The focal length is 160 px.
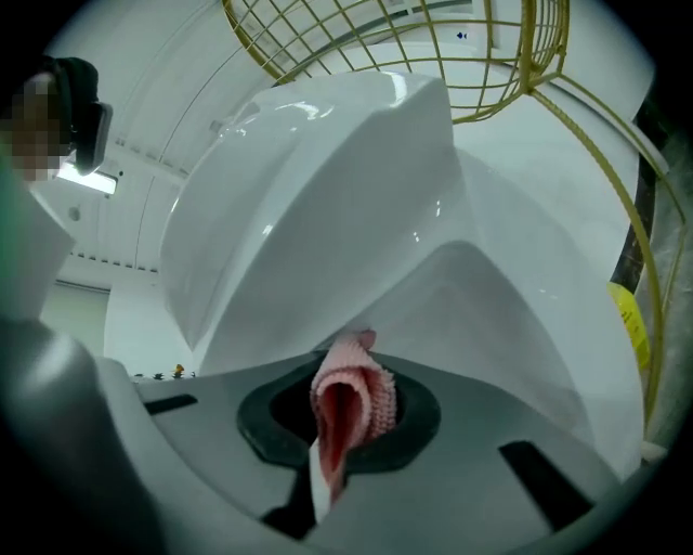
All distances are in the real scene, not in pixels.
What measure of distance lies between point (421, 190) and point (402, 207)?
0.02 meters

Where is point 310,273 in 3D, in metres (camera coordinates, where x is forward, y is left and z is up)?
(0.075, 0.017, -0.001)

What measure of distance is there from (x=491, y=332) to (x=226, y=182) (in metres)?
0.26

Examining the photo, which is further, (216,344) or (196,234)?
(216,344)

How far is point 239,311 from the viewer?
7.3 cm

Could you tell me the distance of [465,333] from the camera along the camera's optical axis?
0.555 feet

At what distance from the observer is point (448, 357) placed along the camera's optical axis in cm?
17.8

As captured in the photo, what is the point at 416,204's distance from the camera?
0.09 meters

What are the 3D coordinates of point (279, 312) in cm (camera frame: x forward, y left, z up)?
(8.6, 3.7, -2.3)

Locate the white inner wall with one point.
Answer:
(478, 314)

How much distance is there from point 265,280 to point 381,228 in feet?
0.19

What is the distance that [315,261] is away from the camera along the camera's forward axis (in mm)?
71

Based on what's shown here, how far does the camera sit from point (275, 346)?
4.05 inches

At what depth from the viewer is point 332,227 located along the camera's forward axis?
0.06 metres

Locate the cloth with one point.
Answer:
(350, 400)

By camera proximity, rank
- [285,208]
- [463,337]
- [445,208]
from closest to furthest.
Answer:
[285,208]
[445,208]
[463,337]

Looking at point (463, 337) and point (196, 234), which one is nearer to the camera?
point (196, 234)

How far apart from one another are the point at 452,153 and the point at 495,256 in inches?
1.98

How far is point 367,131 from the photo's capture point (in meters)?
0.04
